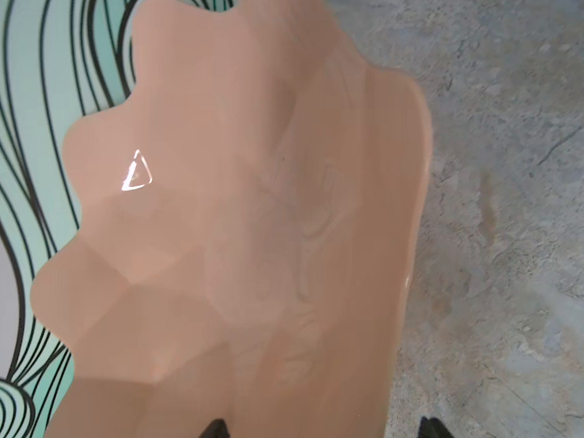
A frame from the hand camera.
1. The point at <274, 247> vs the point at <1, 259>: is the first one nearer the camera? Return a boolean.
true
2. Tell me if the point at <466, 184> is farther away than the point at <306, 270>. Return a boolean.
false
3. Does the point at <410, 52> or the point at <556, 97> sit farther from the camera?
the point at <410, 52>
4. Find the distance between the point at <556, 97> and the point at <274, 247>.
15.5cm
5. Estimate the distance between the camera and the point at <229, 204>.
24.0cm
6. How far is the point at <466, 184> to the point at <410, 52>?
7.5cm
